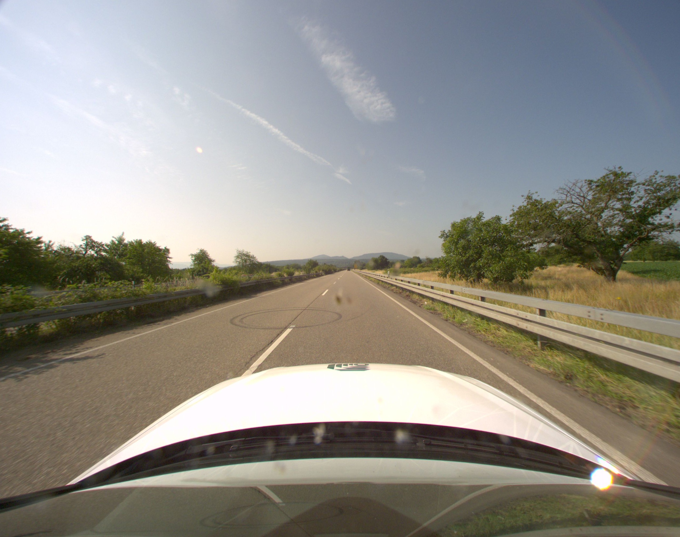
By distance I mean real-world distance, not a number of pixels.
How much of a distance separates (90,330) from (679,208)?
38.7 meters

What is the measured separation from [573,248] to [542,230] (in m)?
4.08

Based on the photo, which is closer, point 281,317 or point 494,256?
point 281,317

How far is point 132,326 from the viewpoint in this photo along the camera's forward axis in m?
7.47

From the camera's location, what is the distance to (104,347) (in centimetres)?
533

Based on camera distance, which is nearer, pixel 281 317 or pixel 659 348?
pixel 659 348

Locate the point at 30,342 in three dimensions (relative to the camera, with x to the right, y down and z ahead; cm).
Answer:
(-697, 165, 564)

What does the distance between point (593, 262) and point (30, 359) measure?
32.1 m

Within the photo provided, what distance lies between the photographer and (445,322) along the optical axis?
7015 mm

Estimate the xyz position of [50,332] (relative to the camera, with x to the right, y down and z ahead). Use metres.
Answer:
(-7.31, 1.60, 6.32)

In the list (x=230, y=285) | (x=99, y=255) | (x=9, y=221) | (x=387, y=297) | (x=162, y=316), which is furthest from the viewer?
(x=99, y=255)

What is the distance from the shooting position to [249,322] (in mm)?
7594

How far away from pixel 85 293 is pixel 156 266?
3575 centimetres

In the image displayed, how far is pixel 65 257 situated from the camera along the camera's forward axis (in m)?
26.6

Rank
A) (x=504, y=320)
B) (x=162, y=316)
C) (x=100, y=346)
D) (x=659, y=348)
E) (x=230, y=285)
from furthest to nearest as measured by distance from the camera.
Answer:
(x=230, y=285) → (x=162, y=316) → (x=100, y=346) → (x=504, y=320) → (x=659, y=348)

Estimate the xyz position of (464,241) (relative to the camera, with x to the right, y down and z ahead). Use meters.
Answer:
(10.86, -2.29, 23.15)

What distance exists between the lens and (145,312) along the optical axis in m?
8.81

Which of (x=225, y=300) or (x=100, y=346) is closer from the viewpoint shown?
(x=100, y=346)

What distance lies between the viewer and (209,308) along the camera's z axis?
10668 mm

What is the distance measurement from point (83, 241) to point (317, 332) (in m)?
35.6

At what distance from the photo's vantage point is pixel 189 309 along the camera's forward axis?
1093cm

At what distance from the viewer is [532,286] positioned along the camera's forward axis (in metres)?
27.9

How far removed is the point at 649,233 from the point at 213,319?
32607 mm
